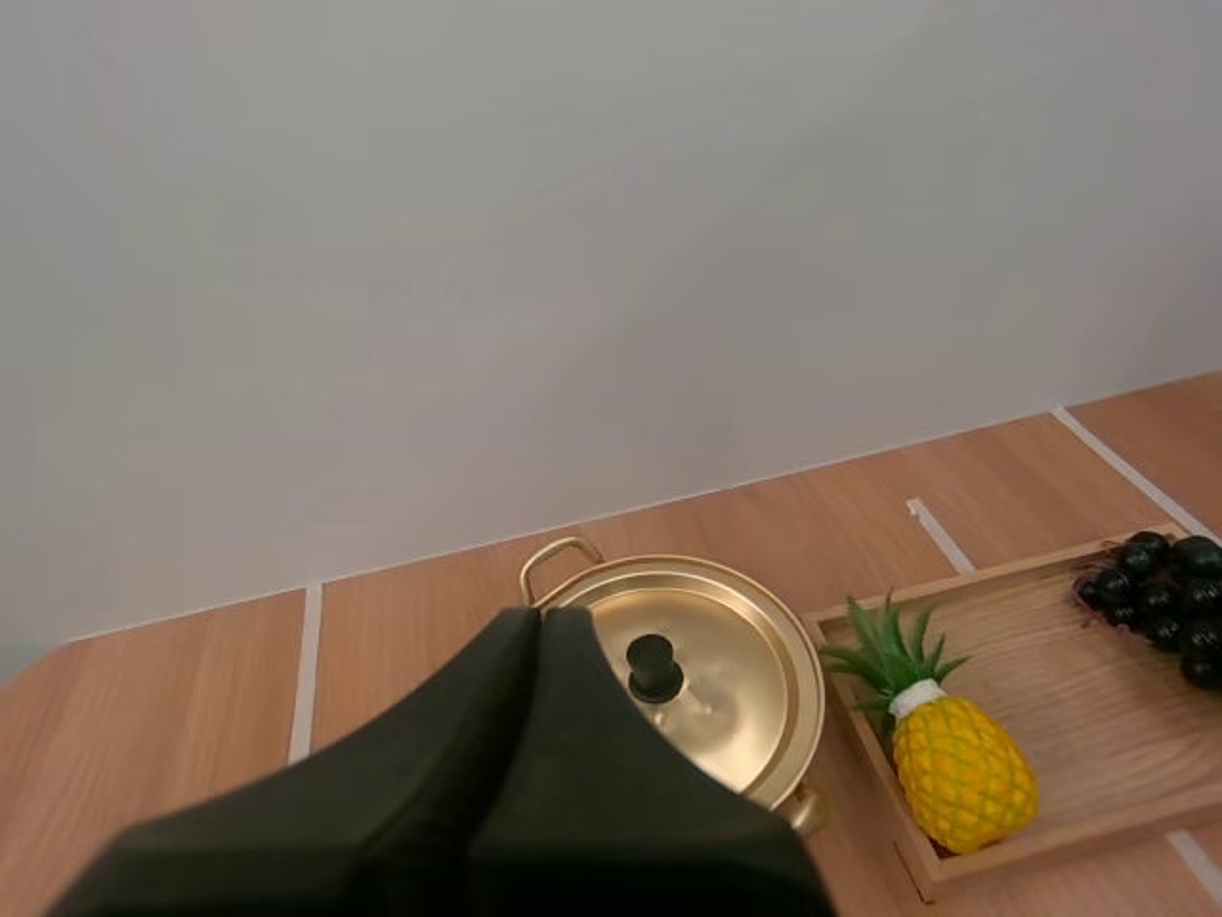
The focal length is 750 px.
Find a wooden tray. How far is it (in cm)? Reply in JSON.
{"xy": [1121, 744], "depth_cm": 39.6}
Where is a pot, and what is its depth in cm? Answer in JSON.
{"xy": [715, 660], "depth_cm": 38.8}
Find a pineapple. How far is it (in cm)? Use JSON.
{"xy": [965, 774], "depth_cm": 33.8}
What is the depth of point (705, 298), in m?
0.482
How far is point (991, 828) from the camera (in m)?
0.331
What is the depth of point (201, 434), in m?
0.462
